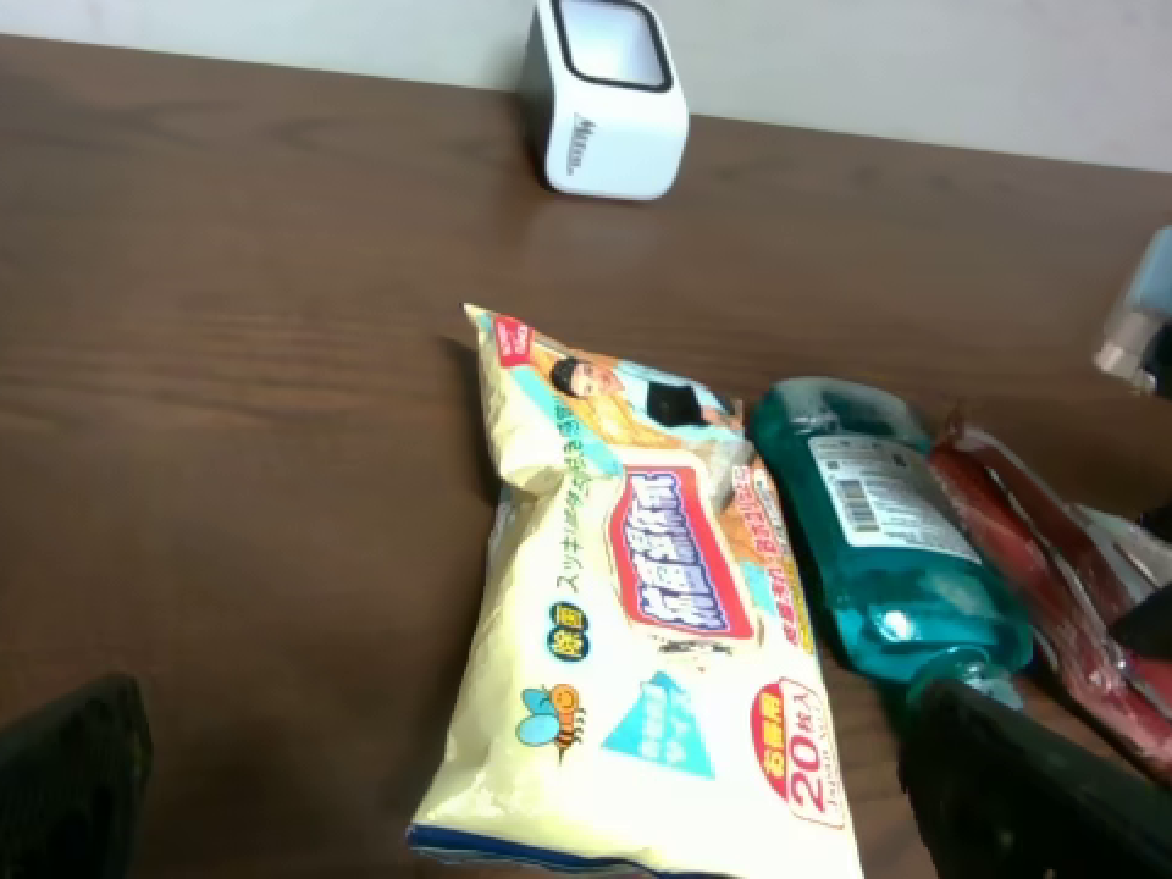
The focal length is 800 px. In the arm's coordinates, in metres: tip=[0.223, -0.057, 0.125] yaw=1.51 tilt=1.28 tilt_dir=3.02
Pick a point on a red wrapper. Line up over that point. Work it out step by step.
Red wrapper: at (1065, 570)
Where the gripper would land: below the picture
Gap right in the picture ≈ 0.235 m
Gap up in the picture ≈ 0.139 m
Picture right, in the arm's axes = (cos(yaw), sin(yaw)) = (cos(1.51), sin(1.51)) = (0.061, 0.998)
Picture up, in the arm's axes = (-sin(yaw), cos(yaw)) = (-0.998, 0.061)
Move = gap right · picture right + gap up · picture up = 0.235 · (0.061, 0.998) + 0.139 · (-0.998, 0.061) = (-0.124, 0.243) m
New position = tip + move = (0.223, -0.057) + (-0.124, 0.243) = (0.099, 0.186) m
Length of the move = √((-0.124)² + 0.243²) = 0.273 m
Already lined up (within 0.02 m)? 0.273 ≥ 0.02, so no
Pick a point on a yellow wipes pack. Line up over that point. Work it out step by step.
Yellow wipes pack: at (643, 743)
Where the gripper would land: below the picture
Gap right in the picture ≈ 0.051 m
Gap up in the picture ≈ 0.044 m
Picture right, in the arm's axes = (cos(yaw), sin(yaw)) = (cos(1.51), sin(1.51)) = (0.061, 0.998)
Picture up, in the arm's axes = (-sin(yaw), cos(yaw)) = (-0.998, 0.061)
Move = gap right · picture right + gap up · picture up = 0.051 · (0.061, 0.998) + 0.044 · (-0.998, 0.061) = (-0.041, 0.054) m
New position = tip + move = (0.223, -0.057) + (-0.041, 0.054) = (0.182, -0.003) m
Length of the move = √((-0.041)² + 0.054²) = 0.068 m
Already lined up (within 0.02 m)? 0.068 ≥ 0.02, so no
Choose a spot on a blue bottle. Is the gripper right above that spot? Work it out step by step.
Blue bottle: at (919, 601)
Where the gripper would land: below the picture
Gap right in the picture ≈ 0.161 m
Gap up in the picture ≈ 0.111 m
Picture right, in the arm's axes = (cos(yaw), sin(yaw)) = (cos(1.51), sin(1.51)) = (0.061, 0.998)
Picture up, in the arm's axes = (-sin(yaw), cos(yaw)) = (-0.998, 0.061)
Move = gap right · picture right + gap up · picture up = 0.161 · (0.061, 0.998) + 0.111 · (-0.998, 0.061) = (-0.101, 0.167) m
New position = tip + move = (0.223, -0.057) + (-0.101, 0.167) = (0.122, 0.110) m
Length of the move = √((-0.101)² + 0.167²) = 0.195 m
Lined up (within 0.02 m)? 0.195 ≥ 0.02, so no
